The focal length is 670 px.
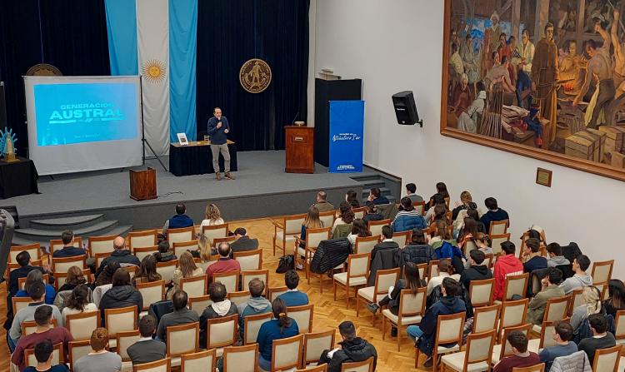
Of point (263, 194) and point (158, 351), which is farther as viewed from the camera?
point (263, 194)

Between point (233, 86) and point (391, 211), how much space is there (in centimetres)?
813

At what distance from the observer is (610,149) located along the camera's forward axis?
9500mm

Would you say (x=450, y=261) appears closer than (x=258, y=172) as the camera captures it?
Yes

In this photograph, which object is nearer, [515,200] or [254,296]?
[254,296]

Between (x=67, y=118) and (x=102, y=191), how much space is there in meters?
1.95

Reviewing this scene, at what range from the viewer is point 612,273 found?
9.38m

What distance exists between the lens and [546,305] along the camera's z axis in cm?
738

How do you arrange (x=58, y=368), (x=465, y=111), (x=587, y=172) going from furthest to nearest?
1. (x=465, y=111)
2. (x=587, y=172)
3. (x=58, y=368)

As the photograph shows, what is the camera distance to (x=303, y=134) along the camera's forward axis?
15.3m

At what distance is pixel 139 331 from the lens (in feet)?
20.7

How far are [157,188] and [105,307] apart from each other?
6928mm

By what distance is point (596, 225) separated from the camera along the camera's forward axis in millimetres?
9812

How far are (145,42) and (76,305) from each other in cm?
1081

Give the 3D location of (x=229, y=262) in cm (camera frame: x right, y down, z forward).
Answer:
(-100, 93, 816)

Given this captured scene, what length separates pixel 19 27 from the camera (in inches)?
589

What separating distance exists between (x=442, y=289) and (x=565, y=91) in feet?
14.5

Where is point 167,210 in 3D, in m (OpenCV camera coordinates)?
(-2.76, 0.47, 12.78)

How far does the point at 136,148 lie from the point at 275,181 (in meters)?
3.35

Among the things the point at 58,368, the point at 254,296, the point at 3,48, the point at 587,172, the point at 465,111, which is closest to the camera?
the point at 58,368

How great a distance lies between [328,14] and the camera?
687 inches

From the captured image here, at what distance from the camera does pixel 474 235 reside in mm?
8977

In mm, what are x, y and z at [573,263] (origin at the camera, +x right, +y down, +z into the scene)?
(3129, 928, 8070)
